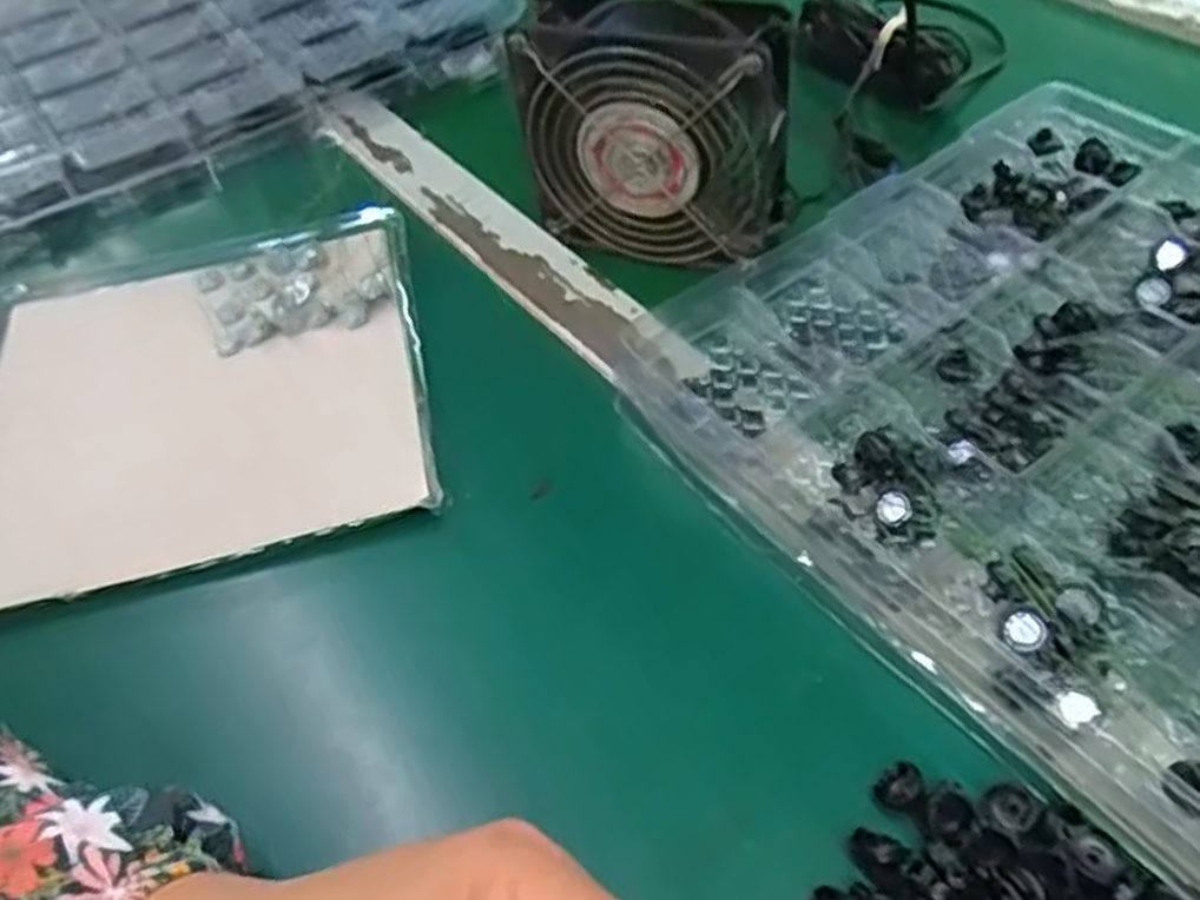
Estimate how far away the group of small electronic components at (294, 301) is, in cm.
45.6
